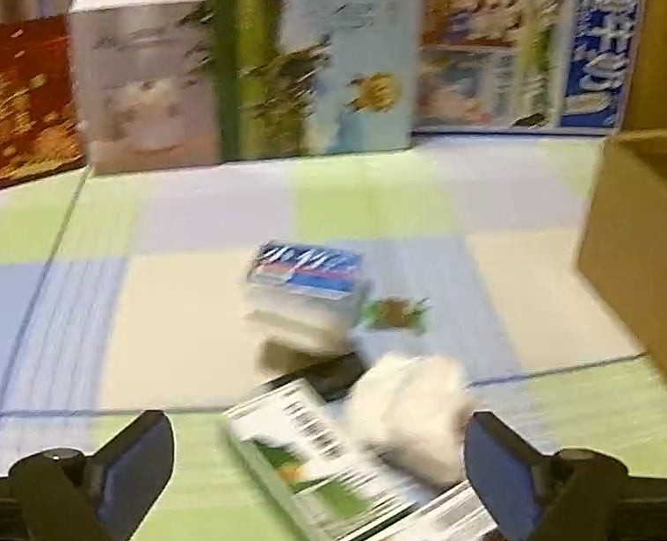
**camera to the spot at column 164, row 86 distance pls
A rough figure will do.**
59 centimetres

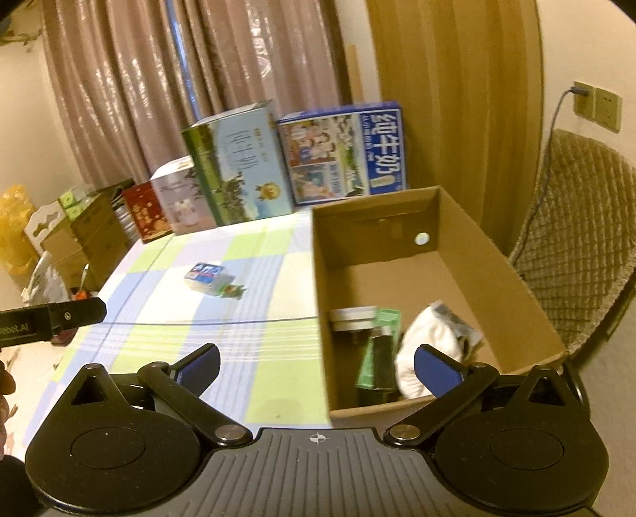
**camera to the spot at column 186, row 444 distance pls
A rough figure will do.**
5 centimetres

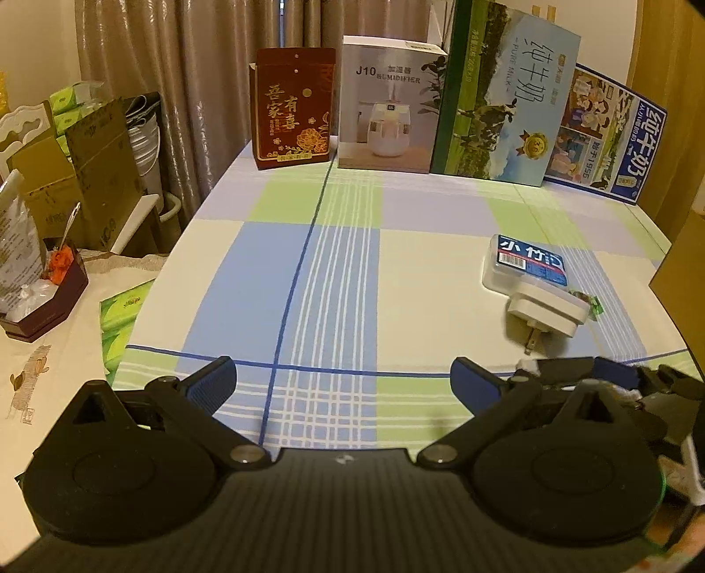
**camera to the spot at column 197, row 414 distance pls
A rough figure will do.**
7 centimetres

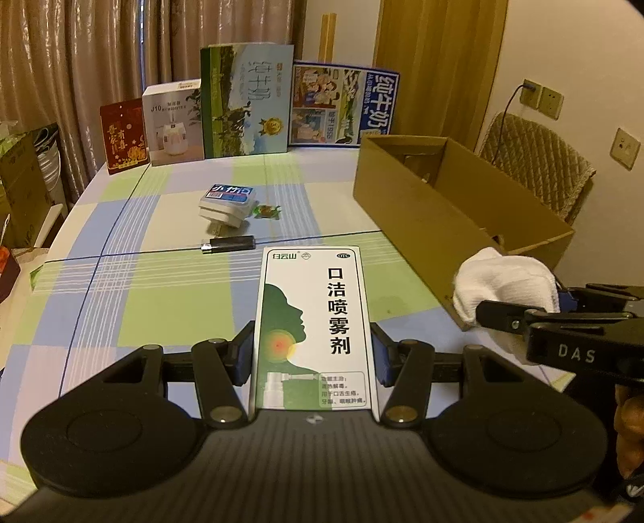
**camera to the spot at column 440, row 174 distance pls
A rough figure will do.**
60 centimetres

